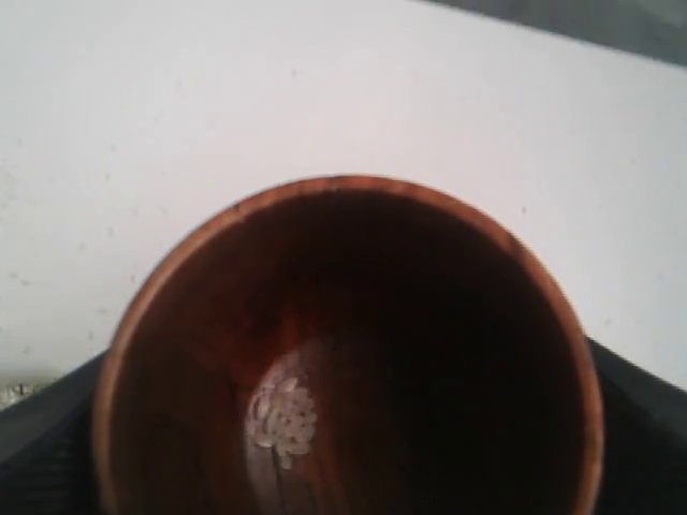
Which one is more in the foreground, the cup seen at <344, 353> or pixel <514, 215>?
the cup seen at <344, 353>
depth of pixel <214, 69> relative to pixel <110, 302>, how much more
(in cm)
about 6.8 centimeters
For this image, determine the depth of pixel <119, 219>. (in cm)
about 31.3 centimeters
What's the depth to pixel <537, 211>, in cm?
about 33.5 centimeters
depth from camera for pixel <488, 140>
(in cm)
about 35.3 centimeters
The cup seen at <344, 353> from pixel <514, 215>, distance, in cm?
about 22.6 centimeters
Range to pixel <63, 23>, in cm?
about 36.8 centimeters
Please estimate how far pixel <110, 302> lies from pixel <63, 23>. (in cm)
about 20.8 centimeters
